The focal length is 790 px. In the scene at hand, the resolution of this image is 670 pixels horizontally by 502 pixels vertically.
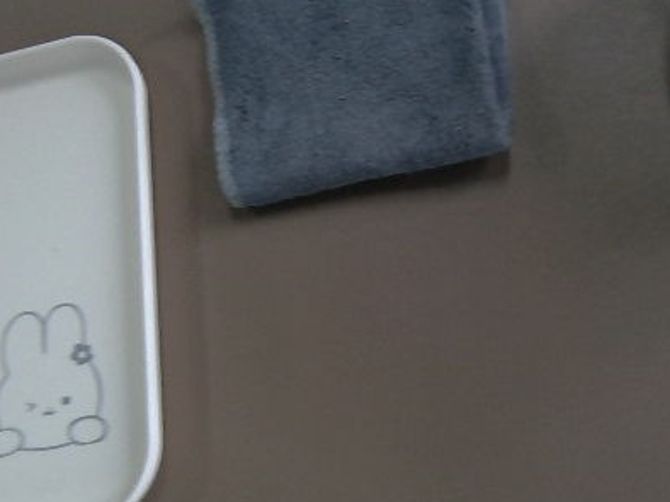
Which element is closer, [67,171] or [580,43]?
[580,43]

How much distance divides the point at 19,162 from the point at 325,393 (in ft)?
0.642

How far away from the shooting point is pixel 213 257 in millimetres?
353

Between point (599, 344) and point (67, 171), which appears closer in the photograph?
point (599, 344)

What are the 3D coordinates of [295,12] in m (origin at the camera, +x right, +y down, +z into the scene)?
(-0.017, -0.105, 0.358)

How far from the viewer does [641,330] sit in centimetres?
28.3

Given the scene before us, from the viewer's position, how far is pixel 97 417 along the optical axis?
0.356 m

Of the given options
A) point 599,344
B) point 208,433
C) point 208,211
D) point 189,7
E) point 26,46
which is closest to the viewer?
point 599,344

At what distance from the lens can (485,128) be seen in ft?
1.032

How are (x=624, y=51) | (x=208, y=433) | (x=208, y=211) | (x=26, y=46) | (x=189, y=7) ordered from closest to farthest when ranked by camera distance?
(x=624, y=51)
(x=208, y=433)
(x=208, y=211)
(x=189, y=7)
(x=26, y=46)

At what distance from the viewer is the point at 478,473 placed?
11.54 inches

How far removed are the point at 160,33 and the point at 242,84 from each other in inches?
2.38

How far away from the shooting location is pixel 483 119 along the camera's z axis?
31.5 cm

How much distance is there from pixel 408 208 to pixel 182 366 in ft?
0.392

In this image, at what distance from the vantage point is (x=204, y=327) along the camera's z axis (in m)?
0.347

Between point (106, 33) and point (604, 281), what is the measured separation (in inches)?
10.53

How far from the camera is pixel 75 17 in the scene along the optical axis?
16.26 inches

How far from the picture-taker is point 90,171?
0.385 m

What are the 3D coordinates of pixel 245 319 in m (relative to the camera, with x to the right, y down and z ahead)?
(-0.038, 0.029, 0.342)

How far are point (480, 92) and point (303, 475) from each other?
6.72 inches

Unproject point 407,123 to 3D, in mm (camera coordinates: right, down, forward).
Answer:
(30, -53, 326)

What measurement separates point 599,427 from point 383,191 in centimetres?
13.0

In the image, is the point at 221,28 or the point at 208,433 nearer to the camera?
the point at 208,433
